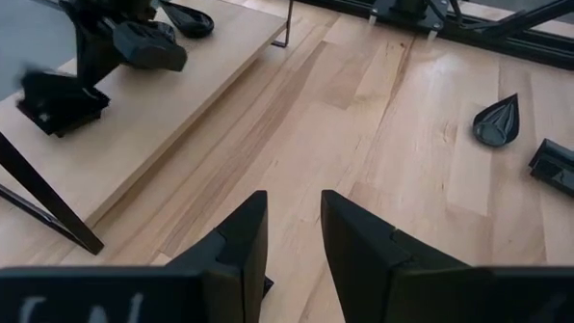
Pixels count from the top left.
Prompt: What is the fingertip distance to the glossy black teardrop-shaped mini plate located at (495, 121)? Tell me briefly.
Response: 40 cm from the fingertips.

